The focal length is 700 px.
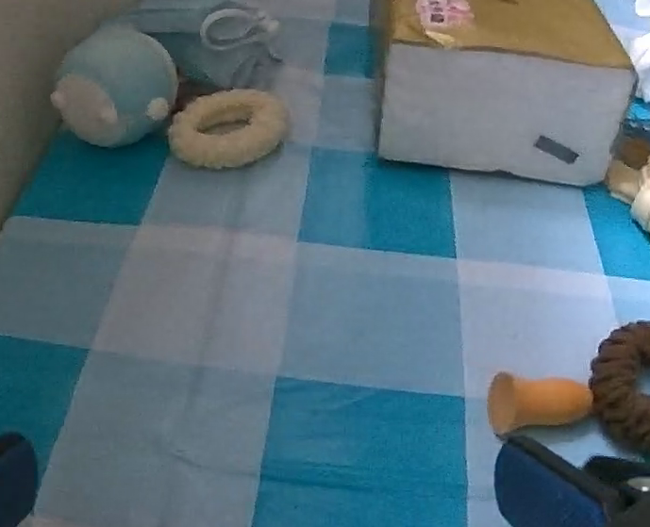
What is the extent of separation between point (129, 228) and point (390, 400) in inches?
4.47

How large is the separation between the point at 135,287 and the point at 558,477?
6.24 inches

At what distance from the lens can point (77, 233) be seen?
0.246 m

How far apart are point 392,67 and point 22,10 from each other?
145 mm

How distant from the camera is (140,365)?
20.7 cm

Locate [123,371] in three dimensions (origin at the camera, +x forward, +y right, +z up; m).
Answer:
(0.205, -0.061, -0.033)

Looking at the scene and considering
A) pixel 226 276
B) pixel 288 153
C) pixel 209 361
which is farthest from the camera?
pixel 288 153

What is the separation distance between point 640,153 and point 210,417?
219 millimetres

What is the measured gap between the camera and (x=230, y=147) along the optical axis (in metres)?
0.268

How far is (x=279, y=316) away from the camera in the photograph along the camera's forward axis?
226 mm

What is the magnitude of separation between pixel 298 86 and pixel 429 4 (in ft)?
0.285

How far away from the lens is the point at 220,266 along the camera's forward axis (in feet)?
0.784

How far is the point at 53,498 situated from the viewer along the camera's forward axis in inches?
6.80

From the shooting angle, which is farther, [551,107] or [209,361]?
[551,107]

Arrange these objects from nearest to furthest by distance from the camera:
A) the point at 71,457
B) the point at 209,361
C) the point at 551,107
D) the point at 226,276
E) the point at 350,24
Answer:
1. the point at 71,457
2. the point at 209,361
3. the point at 226,276
4. the point at 551,107
5. the point at 350,24

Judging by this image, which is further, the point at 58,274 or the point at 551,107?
the point at 551,107

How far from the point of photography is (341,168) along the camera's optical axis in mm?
281

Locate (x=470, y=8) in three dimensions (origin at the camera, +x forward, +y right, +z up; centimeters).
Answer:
(25.6, 5.7, 9.8)

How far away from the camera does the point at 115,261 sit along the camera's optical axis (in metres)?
0.237

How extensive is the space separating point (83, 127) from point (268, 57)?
115 millimetres

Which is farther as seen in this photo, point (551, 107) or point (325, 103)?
point (325, 103)

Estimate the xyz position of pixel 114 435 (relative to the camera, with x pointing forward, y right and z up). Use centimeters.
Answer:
(18.9, -5.9, -4.9)

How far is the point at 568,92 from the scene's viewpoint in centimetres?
25.3
